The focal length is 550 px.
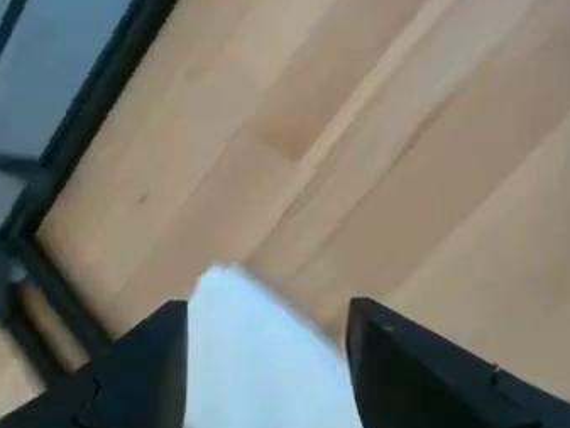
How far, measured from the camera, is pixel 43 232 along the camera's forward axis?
43.9 centimetres

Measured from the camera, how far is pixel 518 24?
304mm

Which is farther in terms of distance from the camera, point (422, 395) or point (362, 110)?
point (362, 110)

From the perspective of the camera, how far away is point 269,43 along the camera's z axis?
0.359 meters

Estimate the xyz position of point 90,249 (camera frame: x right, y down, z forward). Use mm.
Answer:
(-155, 28, 418)

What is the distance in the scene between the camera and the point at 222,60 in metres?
0.372

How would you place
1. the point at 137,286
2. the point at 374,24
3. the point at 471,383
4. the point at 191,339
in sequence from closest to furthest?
the point at 471,383 → the point at 374,24 → the point at 191,339 → the point at 137,286

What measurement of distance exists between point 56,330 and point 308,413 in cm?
21.8

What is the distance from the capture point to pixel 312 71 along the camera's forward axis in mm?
348

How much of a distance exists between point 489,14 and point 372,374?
0.269m

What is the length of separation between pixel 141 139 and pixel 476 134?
22.6 centimetres

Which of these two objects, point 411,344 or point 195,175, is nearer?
point 411,344

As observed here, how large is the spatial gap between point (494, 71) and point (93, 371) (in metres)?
0.289

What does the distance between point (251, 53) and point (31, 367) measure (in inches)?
11.90

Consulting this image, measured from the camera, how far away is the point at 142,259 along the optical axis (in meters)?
0.398

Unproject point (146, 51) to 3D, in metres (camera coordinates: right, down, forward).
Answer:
(-0.103, -0.120, 0.398)

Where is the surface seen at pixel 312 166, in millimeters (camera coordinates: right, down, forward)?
(15, -29, 346)

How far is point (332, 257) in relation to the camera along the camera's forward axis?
0.340 m

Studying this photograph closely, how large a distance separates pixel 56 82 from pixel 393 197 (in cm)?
152.5

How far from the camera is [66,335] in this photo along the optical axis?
0.414 meters

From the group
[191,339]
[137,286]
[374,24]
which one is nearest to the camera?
[374,24]

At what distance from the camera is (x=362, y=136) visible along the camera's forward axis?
334 millimetres
